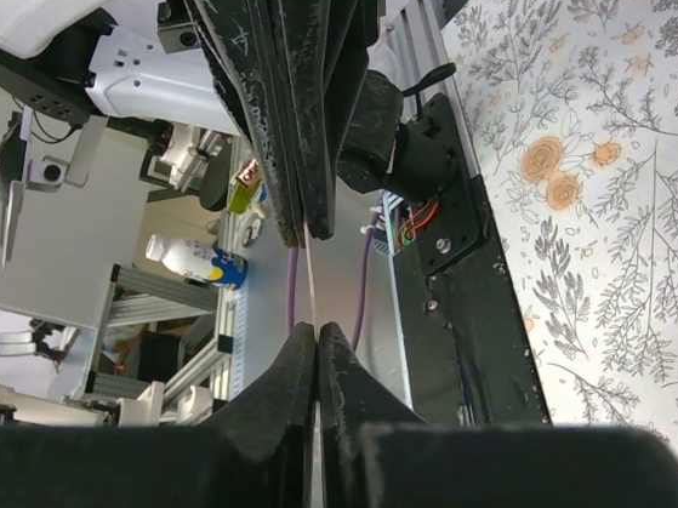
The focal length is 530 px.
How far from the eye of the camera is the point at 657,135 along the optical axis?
35.0 cm

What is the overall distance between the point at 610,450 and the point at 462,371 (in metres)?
0.404

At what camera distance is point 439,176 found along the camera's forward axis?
0.491m

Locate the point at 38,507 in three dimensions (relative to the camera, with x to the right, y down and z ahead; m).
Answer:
(-0.018, 0.015, 0.030)

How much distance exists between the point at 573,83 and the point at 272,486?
0.450 metres

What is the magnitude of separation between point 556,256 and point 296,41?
1.023 ft

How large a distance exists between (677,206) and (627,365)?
102 millimetres

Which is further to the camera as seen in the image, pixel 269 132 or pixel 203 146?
pixel 203 146

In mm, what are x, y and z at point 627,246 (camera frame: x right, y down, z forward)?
(186, -5, 343)

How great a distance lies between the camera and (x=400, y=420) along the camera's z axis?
8.3 cm

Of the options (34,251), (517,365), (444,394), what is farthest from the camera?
(34,251)

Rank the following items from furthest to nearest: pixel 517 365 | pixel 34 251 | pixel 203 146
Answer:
pixel 34 251
pixel 203 146
pixel 517 365

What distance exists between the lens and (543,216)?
40.6 centimetres

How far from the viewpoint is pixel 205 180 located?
1424 mm

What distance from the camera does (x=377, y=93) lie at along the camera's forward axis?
1.436 ft

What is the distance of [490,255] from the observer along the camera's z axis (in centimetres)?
43.8

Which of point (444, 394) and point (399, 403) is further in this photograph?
point (444, 394)

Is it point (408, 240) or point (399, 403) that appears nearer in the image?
point (399, 403)

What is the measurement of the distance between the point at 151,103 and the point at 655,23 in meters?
0.390

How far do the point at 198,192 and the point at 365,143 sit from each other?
1.120m

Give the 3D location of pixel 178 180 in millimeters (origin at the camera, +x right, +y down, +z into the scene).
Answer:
(-439, -203, 1428)

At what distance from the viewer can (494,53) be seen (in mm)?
519

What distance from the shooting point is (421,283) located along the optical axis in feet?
1.624
